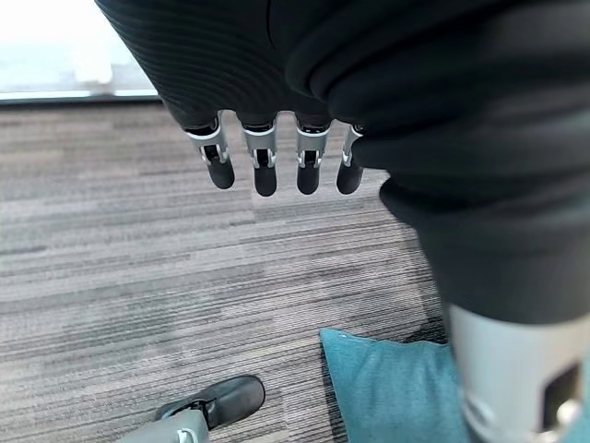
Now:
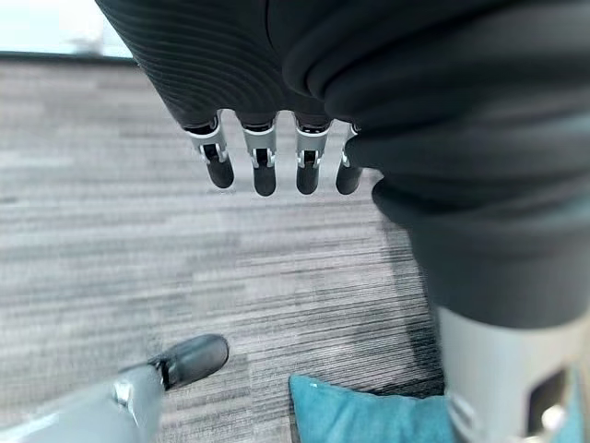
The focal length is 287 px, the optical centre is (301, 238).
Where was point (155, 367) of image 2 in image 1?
[198, 410]
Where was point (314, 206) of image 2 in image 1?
[334, 229]
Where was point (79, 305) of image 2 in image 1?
[114, 349]
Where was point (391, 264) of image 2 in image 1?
[415, 283]
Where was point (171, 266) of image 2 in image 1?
[199, 302]
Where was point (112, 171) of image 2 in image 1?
[135, 211]
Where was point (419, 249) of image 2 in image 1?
on the gripper
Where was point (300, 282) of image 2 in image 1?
[326, 309]
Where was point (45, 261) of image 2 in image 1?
[78, 308]
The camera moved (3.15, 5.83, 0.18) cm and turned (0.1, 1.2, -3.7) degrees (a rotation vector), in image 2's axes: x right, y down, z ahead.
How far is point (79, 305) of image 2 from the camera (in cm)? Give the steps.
Same point in image 1: (114, 349)
Lens distortion: small
Without the rotation = (114, 349) rotated by (-0.1, -1.2, 3.7) degrees = (98, 338)
Parallax in y = 338 − 305 = 33 px
Pixels from centre = 338 − 238 = 100 px
Depth = (focal length × move down − pixels from centre × move ahead) / parallax = (287 × 5.83 − 100 × 0.18) / 33 = (1673.21 − 18) / 33 = 1655.21 / 33 = 50.2 cm
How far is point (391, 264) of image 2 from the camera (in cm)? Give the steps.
Same point in image 1: (415, 283)
Lens distortion: small
Without the rotation = (415, 283) rotated by (-0.1, -1.2, 3.7) degrees = (405, 290)
Parallax in y = 290 − 264 = 26 px
Pixels from centre = 290 − 238 = 52 px
Depth = (focal length × move down − pixels from centre × move ahead) / parallax = (287 × 5.83 − 52 × 0.18) / 26 = (1673.21 − 9.36) / 26 = 1663.85 / 26 = 64.0 cm
